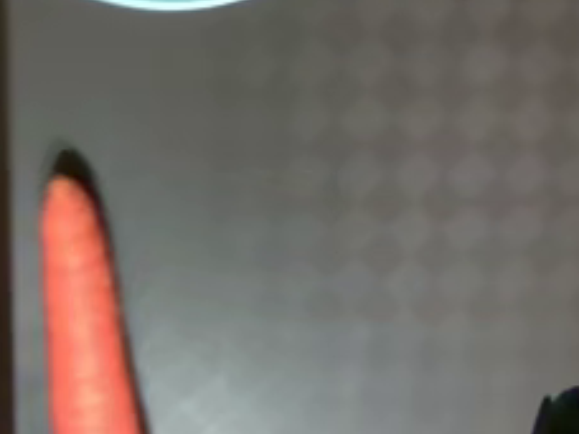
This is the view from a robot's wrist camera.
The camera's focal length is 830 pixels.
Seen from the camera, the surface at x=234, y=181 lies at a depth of 258 mm.
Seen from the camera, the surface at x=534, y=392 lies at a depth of 299 mm.
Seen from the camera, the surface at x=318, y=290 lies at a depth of 274 mm.
